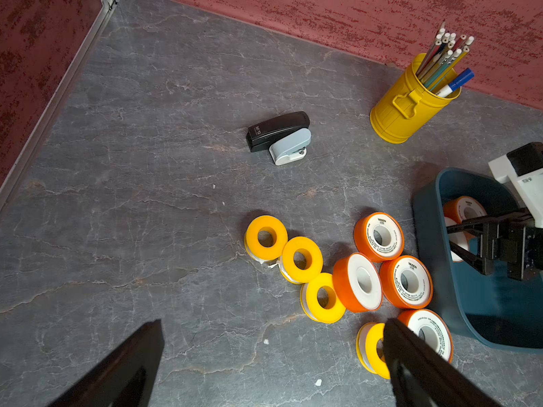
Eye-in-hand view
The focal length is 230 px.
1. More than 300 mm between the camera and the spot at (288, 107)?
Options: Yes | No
Yes
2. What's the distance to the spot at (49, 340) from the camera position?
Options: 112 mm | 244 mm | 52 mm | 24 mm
244 mm
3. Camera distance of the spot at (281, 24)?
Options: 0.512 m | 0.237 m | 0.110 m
0.512 m
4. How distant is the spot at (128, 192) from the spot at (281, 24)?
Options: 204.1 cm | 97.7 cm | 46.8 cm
46.8 cm
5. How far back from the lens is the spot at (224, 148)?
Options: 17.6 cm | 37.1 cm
37.1 cm
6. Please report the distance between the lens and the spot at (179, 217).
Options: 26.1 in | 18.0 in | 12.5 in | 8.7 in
12.5 in
